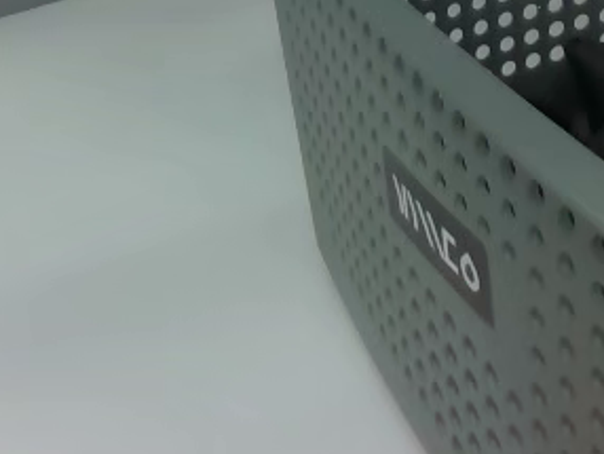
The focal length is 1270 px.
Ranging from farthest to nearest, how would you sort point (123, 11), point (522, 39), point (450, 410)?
point (123, 11), point (522, 39), point (450, 410)

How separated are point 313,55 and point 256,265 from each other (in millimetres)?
128

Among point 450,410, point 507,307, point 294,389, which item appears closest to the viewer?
point 507,307

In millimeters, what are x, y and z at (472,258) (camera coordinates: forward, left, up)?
(288, -37, -7)

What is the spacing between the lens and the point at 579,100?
0.49 metres

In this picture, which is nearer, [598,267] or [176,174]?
[598,267]

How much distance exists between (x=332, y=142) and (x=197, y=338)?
103 millimetres

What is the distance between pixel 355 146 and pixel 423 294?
0.05 m

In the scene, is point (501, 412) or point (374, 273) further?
point (374, 273)

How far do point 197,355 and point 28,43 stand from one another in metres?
0.28

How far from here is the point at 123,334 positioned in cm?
45.4

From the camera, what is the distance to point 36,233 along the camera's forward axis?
1.681ft

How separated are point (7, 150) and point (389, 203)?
283mm

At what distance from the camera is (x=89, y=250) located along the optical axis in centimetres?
49.8

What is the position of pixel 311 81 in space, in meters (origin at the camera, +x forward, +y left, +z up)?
(0.382, -0.003, 0.044)

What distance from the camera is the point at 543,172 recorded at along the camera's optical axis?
0.23 m

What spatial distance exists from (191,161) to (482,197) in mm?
285

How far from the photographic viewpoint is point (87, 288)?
18.82 inches

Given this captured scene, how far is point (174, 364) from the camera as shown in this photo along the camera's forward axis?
43.8cm

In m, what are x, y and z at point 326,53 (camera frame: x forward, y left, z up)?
(0.353, -0.007, 0.048)

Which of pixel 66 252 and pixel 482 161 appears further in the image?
pixel 66 252

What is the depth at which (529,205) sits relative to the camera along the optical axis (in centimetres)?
25.1

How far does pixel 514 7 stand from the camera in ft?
1.57
